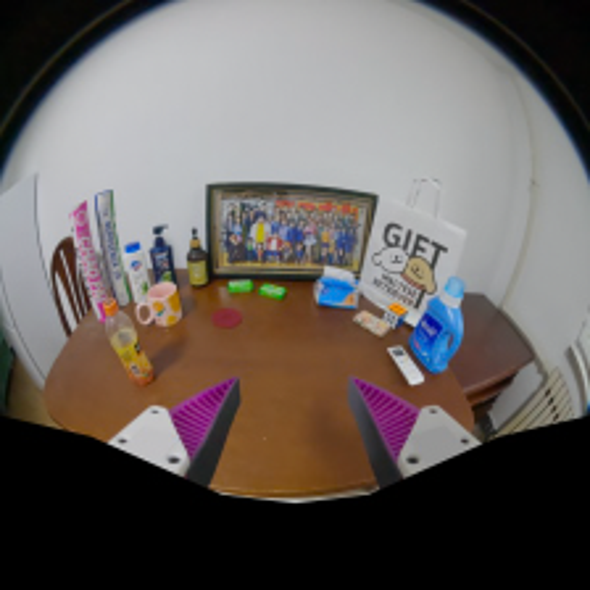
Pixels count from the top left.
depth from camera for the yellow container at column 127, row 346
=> 0.353 meters.
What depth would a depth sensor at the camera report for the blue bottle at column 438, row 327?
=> 0.494 meters.
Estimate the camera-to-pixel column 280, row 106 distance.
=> 0.619 meters.
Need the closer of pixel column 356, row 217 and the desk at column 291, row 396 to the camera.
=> The desk at column 291, row 396.
